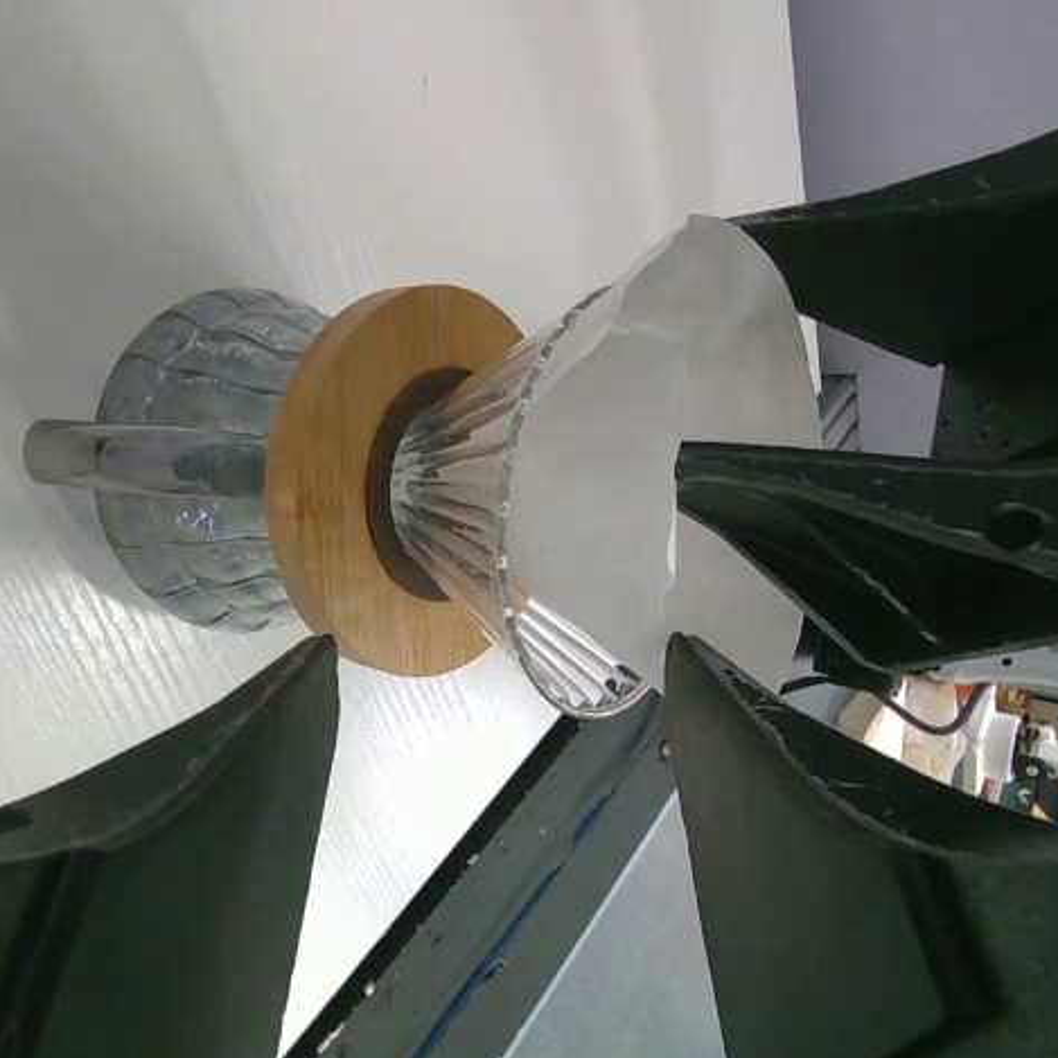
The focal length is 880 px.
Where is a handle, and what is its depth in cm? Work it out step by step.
Pixel: (159, 461)
Edge pixels: (142, 493), (147, 428)
Size in pixels = sqrt((147 - 142)^2 + (493 - 428)^2) = 65 px
Actual size: about 1.5 cm
Distance = focal length * actual size / size in pixels = 880 * 1.5 / 65 = 20.3 cm
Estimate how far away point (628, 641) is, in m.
0.185
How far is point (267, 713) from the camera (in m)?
0.108
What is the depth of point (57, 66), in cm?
23.8
